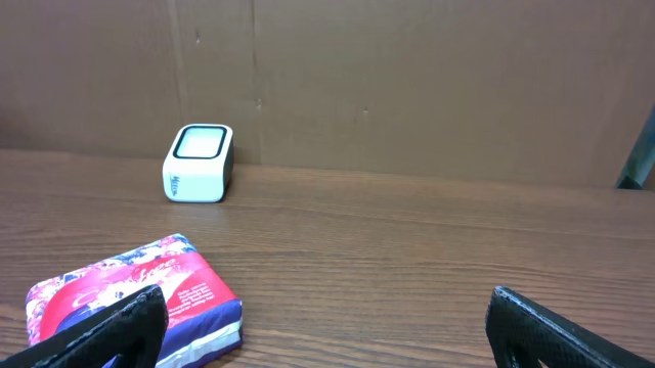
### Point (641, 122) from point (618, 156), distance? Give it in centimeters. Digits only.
6.6

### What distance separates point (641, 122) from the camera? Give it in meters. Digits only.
0.565

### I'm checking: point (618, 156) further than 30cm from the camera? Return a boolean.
True

